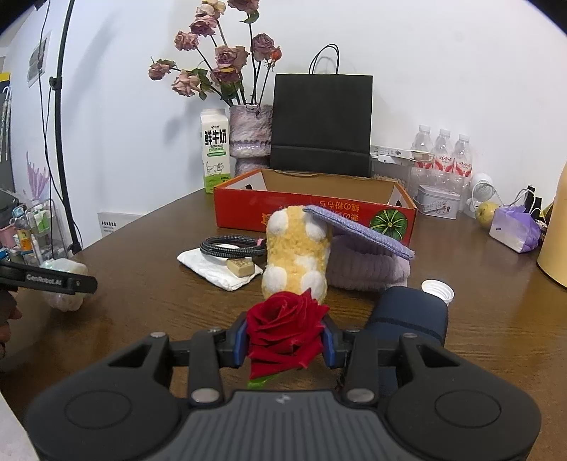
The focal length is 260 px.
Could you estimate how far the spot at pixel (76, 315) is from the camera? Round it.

Around 0.23 m.

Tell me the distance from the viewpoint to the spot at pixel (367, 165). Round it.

Somewhere near 0.60 m.

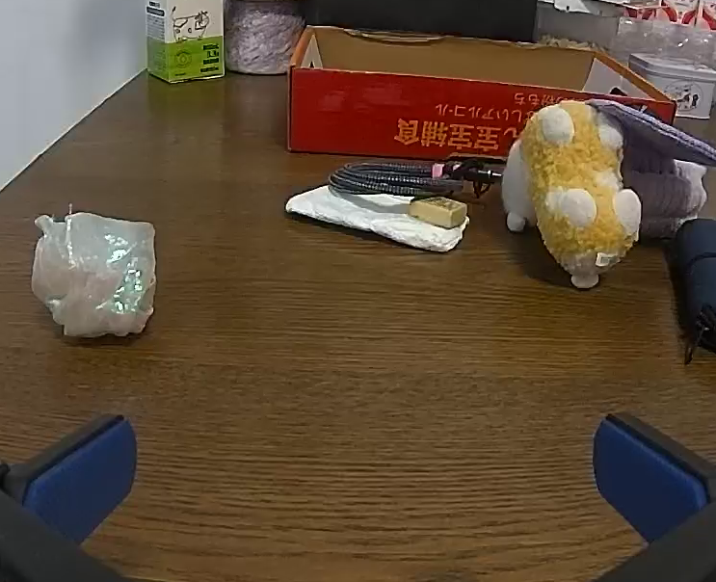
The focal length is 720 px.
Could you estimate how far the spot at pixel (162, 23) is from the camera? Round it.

Around 0.76 m.

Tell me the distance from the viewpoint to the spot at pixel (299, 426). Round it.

Somewhere near 0.30 m.

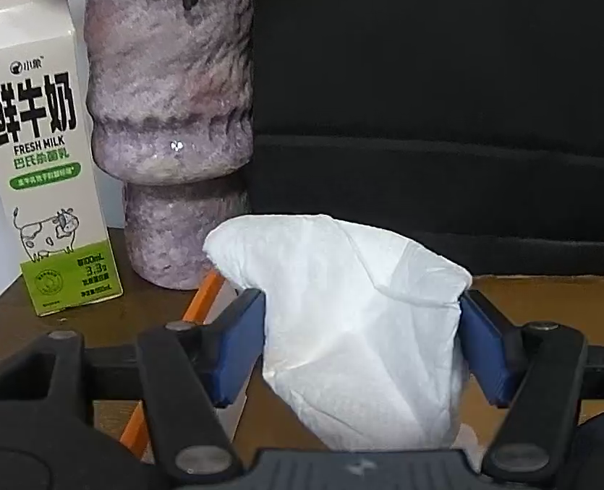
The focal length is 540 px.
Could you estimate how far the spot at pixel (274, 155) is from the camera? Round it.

Around 0.35 m.

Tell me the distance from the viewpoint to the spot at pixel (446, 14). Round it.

Somewhere near 0.29 m.

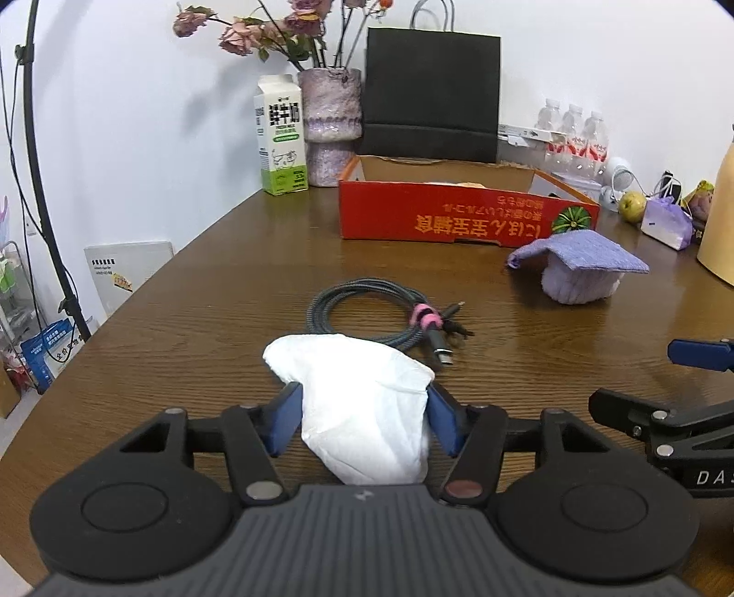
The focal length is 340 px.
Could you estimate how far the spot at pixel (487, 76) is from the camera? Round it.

Around 0.50 m.

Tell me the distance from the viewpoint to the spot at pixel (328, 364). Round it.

Somewhere near 0.16 m.

